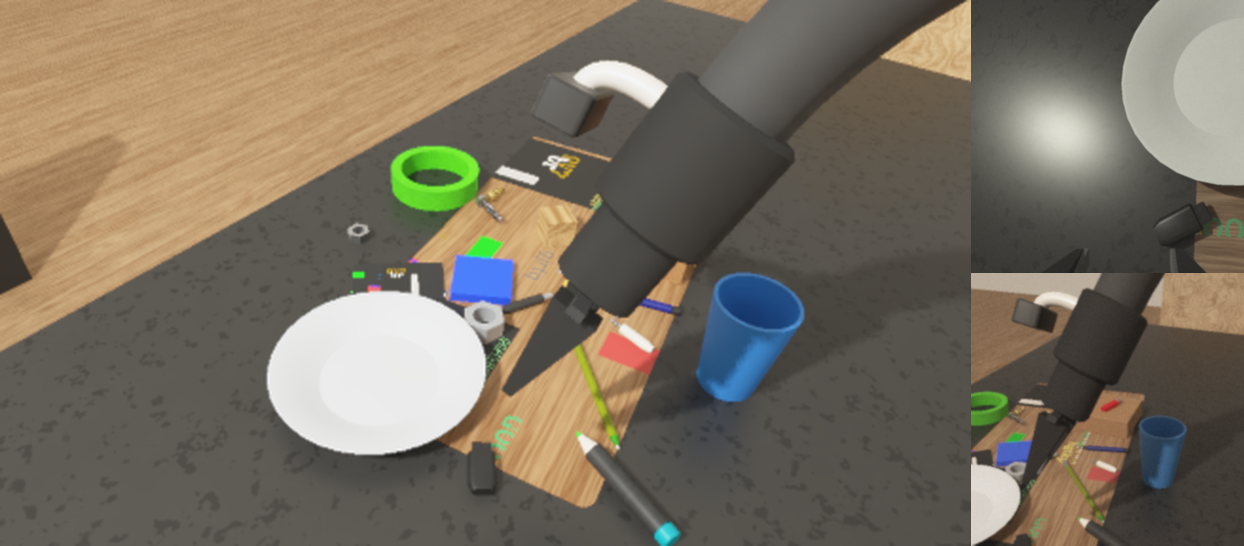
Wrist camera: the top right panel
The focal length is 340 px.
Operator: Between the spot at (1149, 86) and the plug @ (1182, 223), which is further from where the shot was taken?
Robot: The spot at (1149, 86), by depth.
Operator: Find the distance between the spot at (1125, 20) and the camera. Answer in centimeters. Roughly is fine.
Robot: Close to 31 cm.
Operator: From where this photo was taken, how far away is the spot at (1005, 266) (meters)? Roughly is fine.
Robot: The camera is 0.30 m from the spot at (1005, 266).
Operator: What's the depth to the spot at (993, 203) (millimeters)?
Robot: About 323 mm.
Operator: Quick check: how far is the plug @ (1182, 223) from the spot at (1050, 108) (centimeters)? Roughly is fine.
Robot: ~16 cm
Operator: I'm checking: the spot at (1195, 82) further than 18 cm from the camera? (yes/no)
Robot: yes
